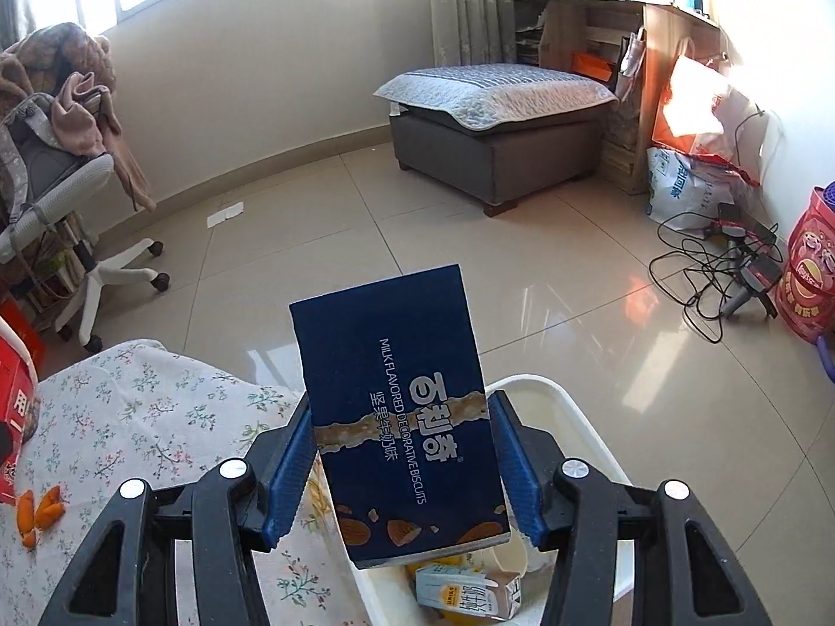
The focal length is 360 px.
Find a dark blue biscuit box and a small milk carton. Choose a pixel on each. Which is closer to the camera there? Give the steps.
Dark blue biscuit box: at (400, 426), depth ≈ 10.0 cm
Small milk carton: at (469, 599), depth ≈ 29.1 cm
Compare the depths: 10.0 < 29.1
Answer: dark blue biscuit box
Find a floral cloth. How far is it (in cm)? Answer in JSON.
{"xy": [160, 409], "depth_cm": 35.5}
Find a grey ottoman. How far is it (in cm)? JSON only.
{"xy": [501, 132], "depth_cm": 84.5}
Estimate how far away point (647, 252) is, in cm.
80.7
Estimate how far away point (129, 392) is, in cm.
36.9
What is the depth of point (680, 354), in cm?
57.7
